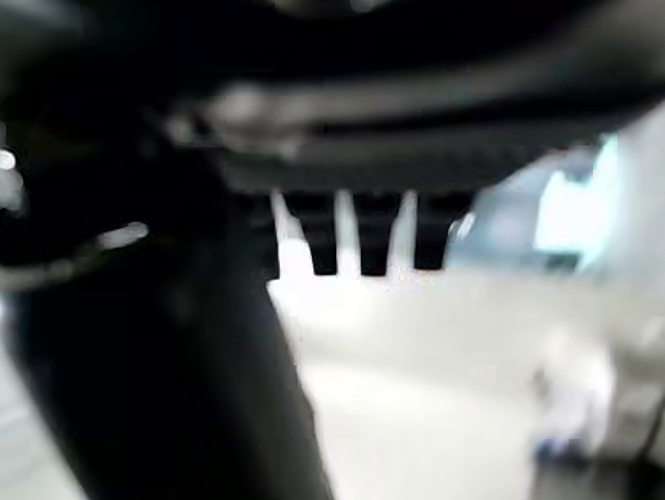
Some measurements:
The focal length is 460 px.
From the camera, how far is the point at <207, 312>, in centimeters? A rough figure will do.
7
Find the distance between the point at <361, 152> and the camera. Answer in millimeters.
71
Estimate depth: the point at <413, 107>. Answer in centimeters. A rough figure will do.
6
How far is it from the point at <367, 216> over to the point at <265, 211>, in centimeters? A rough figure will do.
3
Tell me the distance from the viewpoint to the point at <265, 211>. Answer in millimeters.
126
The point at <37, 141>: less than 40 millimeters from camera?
No.
